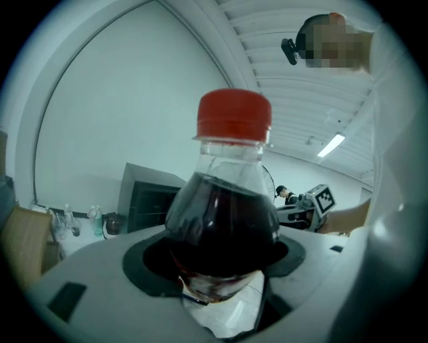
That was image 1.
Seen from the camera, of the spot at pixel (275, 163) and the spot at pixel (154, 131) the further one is the spot at pixel (275, 163).
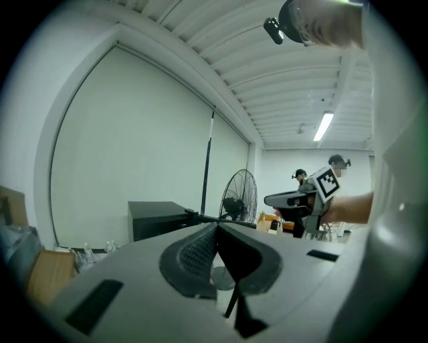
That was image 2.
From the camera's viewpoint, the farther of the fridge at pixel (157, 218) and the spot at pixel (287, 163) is the spot at pixel (287, 163).
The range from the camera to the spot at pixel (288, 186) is 2927 mm.
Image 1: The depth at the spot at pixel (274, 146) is 3469 mm.
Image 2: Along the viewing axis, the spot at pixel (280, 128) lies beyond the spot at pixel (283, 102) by 913 mm.
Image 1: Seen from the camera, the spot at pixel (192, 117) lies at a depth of 1068 mm.
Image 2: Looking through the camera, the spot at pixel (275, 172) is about 3255 mm away.
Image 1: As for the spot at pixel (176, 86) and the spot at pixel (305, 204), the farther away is the spot at pixel (176, 86).
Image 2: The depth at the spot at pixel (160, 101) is 966 mm.
